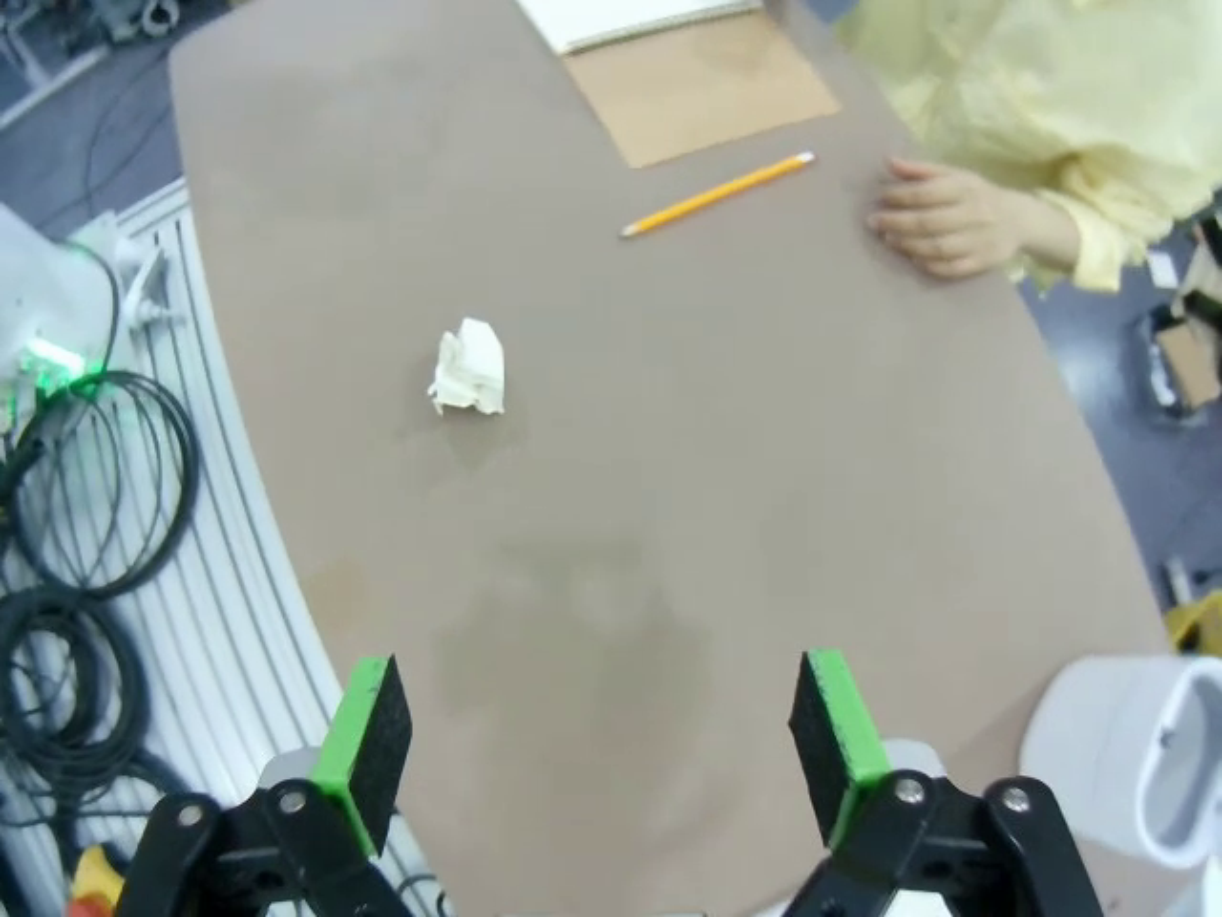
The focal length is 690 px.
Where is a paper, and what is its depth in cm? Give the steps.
Pixel: (468, 381)
Opposite edges: (464, 319), (464, 407)
Size in the image = 407 − 319 = 88 px
Real size ≈ 5.5 cm
Depth = focal length × real size ÷ size in the image = 690 × 5.5 ÷ 88 = 43.1 cm
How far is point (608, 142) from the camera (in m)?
0.50
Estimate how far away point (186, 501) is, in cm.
55.3
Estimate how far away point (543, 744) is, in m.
0.41
